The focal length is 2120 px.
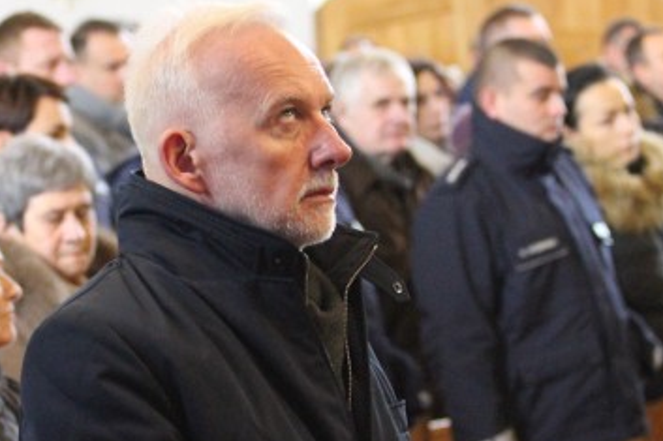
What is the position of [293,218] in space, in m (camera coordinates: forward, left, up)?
(2.45, 0.04, 0.00)

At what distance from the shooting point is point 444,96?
834 centimetres

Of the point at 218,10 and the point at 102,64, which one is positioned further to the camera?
the point at 102,64

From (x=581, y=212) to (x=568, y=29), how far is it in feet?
21.8

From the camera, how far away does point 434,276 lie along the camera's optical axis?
5.43m

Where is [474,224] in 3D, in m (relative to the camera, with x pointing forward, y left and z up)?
(5.42, -0.36, -0.01)

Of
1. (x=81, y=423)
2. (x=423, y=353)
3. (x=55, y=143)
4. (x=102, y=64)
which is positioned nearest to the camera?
(x=81, y=423)

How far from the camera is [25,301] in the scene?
4.31m

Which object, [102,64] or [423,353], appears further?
[102,64]

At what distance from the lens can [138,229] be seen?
2.48 metres

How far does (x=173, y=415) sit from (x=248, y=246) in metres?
0.23

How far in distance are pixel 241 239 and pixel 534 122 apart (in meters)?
3.20

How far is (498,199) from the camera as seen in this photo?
5475mm

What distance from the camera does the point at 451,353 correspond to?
535 cm

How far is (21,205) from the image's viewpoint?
15.0ft

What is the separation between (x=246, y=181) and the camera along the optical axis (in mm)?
2448

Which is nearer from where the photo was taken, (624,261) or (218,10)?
(218,10)

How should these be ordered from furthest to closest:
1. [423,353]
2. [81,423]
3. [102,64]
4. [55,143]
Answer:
[102,64] > [423,353] > [55,143] > [81,423]

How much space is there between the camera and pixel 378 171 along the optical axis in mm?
6367

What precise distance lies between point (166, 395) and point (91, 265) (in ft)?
8.31

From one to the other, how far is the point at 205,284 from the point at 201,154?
16 centimetres

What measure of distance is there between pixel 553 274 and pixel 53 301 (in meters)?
1.53

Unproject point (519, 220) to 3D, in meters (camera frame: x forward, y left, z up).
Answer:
(5.44, -0.47, 0.00)
